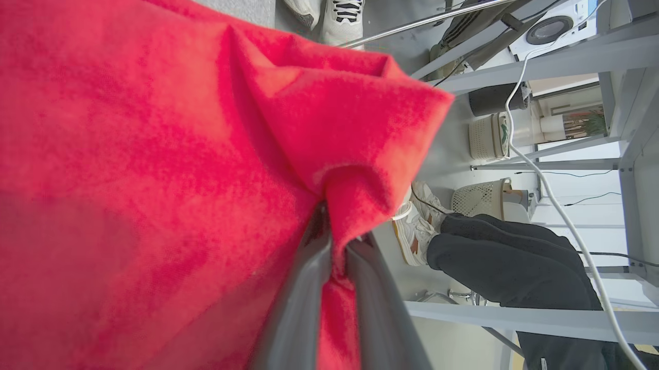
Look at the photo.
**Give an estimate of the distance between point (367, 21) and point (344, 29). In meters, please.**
0.484 m

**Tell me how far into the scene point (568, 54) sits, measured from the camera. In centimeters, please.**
44.4 cm

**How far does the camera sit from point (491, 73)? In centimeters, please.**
54.9 cm

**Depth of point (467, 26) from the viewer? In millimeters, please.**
946 mm

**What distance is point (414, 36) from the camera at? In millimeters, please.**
1229 mm

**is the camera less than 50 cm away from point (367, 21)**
no

